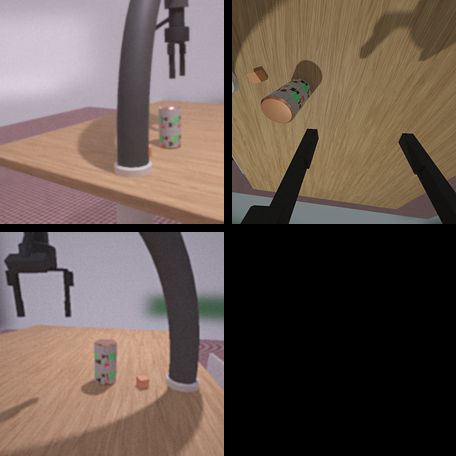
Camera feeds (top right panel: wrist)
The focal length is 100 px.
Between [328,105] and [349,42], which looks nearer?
[349,42]

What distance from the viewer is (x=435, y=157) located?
0.456m

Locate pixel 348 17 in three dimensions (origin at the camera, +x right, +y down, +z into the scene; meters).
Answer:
(0.010, -0.195, 0.215)

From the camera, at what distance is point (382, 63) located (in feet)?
0.852

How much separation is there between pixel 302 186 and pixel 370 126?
25.60 inches

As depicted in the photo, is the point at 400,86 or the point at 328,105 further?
the point at 328,105

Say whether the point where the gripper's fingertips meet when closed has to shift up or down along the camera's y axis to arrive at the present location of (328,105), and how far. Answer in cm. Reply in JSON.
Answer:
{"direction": "up", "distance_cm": 5.2}

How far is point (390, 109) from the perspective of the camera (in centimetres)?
33.3

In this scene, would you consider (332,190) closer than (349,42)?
No

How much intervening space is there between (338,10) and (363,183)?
770mm

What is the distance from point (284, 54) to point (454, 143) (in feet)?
2.136

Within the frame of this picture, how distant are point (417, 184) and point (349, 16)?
2.740ft

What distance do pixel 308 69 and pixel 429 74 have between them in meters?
0.317

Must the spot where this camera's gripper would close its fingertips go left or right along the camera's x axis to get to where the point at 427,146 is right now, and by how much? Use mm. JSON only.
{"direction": "right", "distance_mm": 320}

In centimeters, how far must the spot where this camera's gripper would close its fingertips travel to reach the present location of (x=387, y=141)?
33.2

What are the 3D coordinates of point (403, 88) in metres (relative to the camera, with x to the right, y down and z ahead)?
(0.168, -0.066, 0.293)

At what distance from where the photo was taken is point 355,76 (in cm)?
28.0

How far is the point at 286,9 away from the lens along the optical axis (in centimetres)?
21.2

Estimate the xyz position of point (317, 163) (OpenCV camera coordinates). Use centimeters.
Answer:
(-13.7, 26.0, 52.7)

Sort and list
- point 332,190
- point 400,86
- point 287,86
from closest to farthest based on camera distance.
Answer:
point 287,86 < point 400,86 < point 332,190

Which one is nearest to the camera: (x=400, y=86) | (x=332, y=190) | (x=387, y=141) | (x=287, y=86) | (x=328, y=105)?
(x=287, y=86)

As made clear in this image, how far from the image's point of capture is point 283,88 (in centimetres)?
22.0

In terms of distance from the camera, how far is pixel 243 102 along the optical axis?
0.342 m

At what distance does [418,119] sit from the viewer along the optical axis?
0.349 metres

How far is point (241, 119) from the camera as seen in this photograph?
0.385 m

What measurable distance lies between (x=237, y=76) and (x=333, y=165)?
1.672ft

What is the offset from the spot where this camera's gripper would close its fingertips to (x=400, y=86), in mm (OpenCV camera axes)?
(138, -102, 155)
